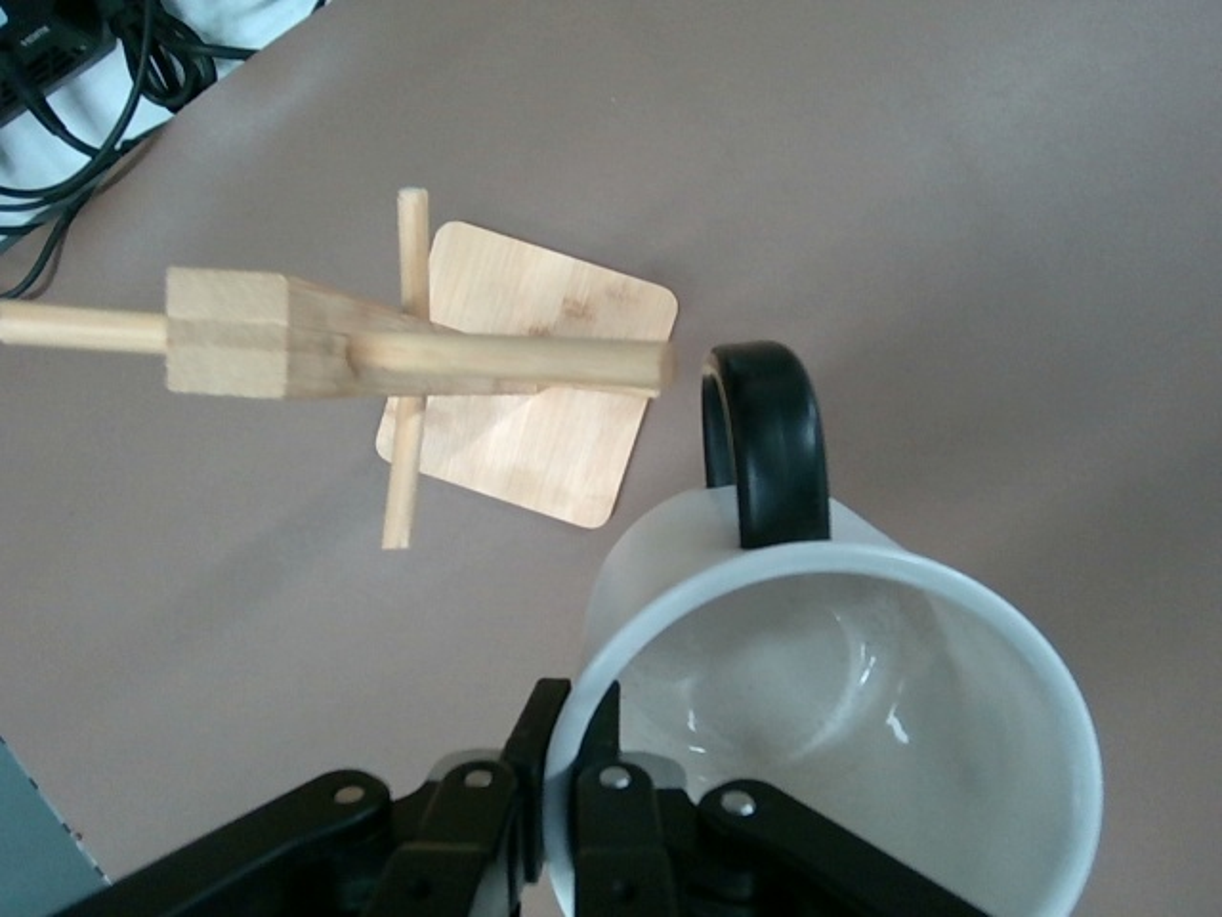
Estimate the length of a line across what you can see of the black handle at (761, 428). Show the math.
True span ≈ 3.9 cm
Endpoints: (753, 342), (773, 544)
Span in the image = √((773 − 753)² + (544 − 342)²) = 203 px
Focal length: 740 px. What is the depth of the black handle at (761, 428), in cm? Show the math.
Distance from the camera = focal length × true span ÷ span in the image = 740 × 3.9 ÷ 203 = 14.2 cm
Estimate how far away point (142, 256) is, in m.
0.491
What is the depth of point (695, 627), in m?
0.200
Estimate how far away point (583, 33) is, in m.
0.462
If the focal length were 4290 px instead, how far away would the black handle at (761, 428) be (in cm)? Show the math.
Distance from the camera = focal length × true span ÷ span in the image = 4290 × 3.9 ÷ 203 = 82.4 cm
